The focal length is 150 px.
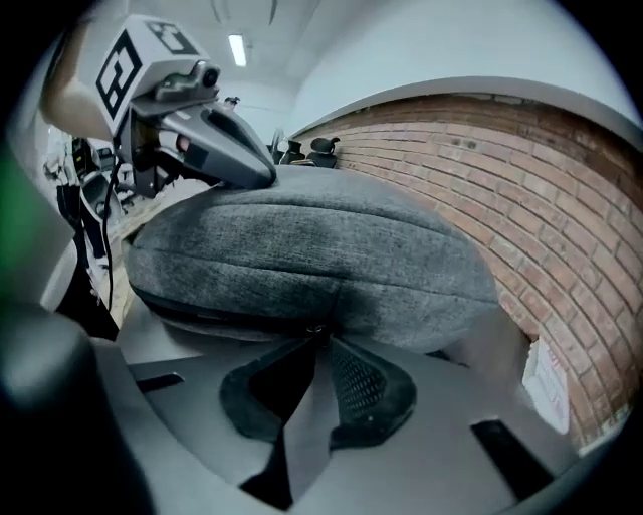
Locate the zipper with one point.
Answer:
(200, 316)

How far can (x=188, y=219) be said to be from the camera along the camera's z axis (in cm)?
7.7

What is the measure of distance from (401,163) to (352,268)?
0.850 meters

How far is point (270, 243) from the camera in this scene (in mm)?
78

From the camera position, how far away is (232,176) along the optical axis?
0.349 ft

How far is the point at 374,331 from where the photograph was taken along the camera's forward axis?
4.05 inches

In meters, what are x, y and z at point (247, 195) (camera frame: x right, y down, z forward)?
(-0.051, -0.043, 0.092)

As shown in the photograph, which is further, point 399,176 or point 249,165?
point 399,176

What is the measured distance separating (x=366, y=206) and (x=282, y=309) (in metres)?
0.078

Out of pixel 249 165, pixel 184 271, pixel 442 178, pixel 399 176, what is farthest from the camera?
pixel 399 176

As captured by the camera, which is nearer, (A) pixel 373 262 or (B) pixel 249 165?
(A) pixel 373 262

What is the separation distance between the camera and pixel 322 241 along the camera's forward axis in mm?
81

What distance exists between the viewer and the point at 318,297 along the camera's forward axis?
8.1cm

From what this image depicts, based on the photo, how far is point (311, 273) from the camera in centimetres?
8.0

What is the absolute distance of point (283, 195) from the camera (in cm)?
9.0

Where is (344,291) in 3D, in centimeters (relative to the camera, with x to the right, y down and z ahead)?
(1.2, 1.8, 8.3)

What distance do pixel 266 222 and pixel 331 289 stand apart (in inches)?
1.98

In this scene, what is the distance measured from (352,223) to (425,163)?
29.49 inches
